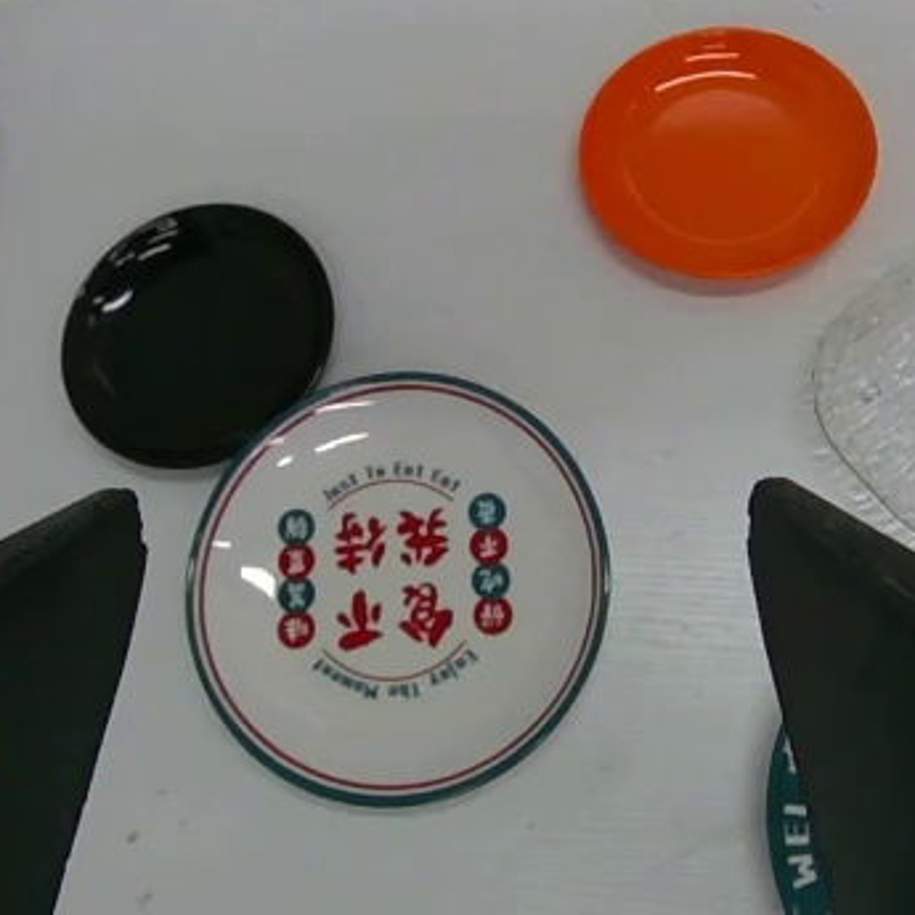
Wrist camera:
Along the viewing direction, how far away is the white plate at pixel (401, 582)? Use centimeters. Format: JSON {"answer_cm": 50}
How far left/right must the TCP travel to sit in line with the white plate at pixel (401, 582)? Use centimeters. Format: JSON Positive means right. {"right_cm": -3}
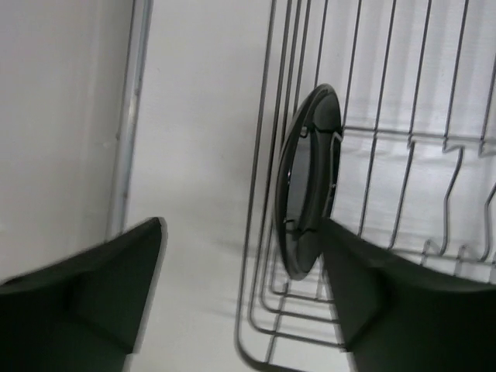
Along the viewing direction, how far away is the black plate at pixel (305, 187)? Use centimeters. Format: JSON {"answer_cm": 20}
How far left/right must the TCP travel to sit in line with the black plate? Use centimeters. Format: JSON Positive means right. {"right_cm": 4}
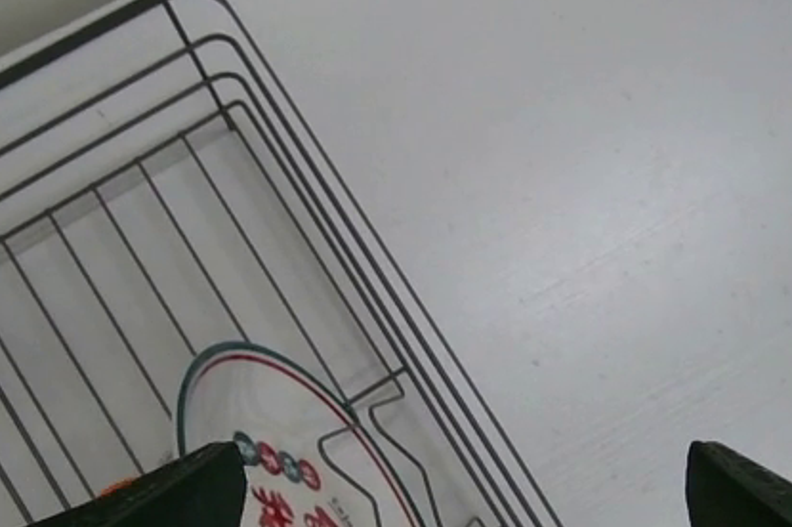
Along the viewing direction, how far away is the dish rack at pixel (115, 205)? Use centimeters. Format: JSON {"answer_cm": 46}
How far left/right must the TCP travel to sit in line with the dish rack? Use centimeters. Format: JSON Count right as positive. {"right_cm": -22}
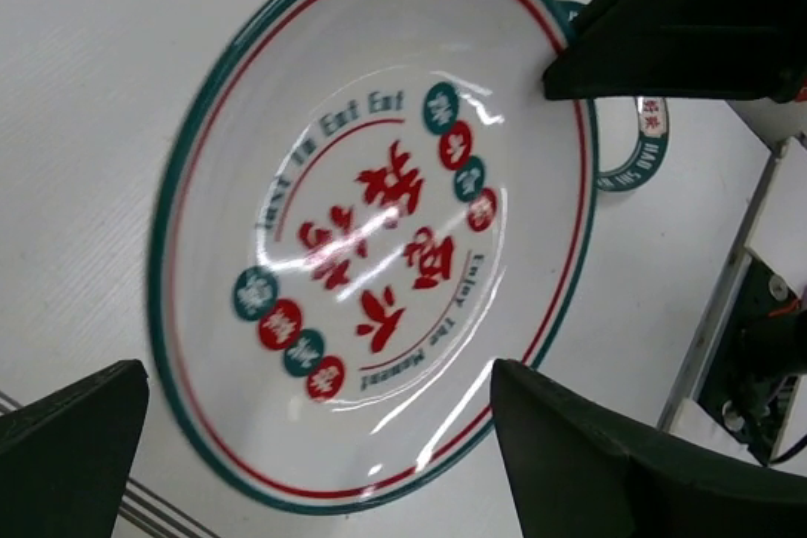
Along the viewing direction, how far away is the white round plate at pixel (370, 233)? Use centimeters. Format: JSON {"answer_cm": 20}
How far left/right must the TCP travel to sit in line with the white round plate at pixel (370, 233)? Use centimeters. Format: JSON Use signs: + is right. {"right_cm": 2}
